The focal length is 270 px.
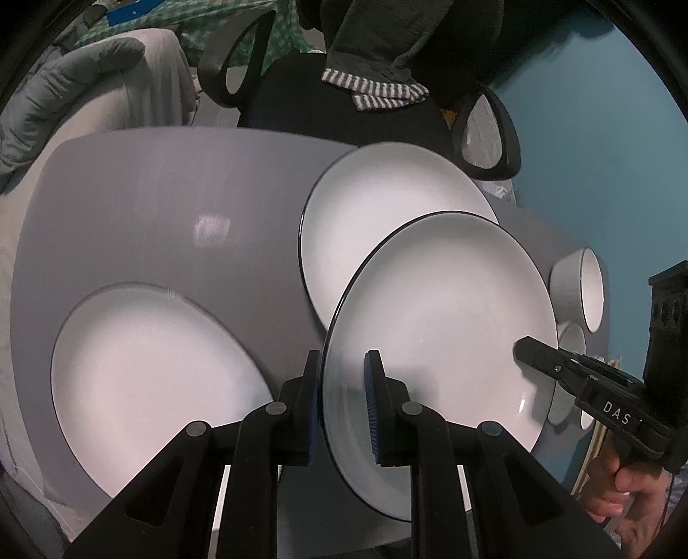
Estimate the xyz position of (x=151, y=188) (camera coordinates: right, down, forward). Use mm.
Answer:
(-145, -76, 151)

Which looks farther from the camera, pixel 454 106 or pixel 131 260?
pixel 454 106

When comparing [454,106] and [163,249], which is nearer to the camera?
[163,249]

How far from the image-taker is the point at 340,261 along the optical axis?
17.1 centimetres

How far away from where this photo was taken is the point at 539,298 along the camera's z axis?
0.15 meters

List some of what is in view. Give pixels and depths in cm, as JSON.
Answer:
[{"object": "grey table", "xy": [172, 207], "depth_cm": 15.6}, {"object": "plate", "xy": [370, 215], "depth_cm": 18.2}, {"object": "office chair", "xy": [344, 108], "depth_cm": 46.3}, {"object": "striped cloth", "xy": [379, 90], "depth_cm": 47.3}]

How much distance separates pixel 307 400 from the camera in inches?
3.26

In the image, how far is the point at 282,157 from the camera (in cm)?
18.4

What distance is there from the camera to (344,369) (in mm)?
117

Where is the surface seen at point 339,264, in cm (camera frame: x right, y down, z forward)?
(-0.2, -1.7, 17.0)

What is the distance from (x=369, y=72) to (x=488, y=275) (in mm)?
596

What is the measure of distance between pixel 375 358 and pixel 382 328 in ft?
0.08

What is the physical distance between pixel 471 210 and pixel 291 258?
15.1 centimetres

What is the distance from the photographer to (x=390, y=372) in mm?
132

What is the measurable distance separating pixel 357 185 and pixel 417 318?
0.334ft

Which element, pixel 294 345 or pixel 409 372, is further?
pixel 294 345

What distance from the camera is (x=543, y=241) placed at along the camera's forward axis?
0.28m

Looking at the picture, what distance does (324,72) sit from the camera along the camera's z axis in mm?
449
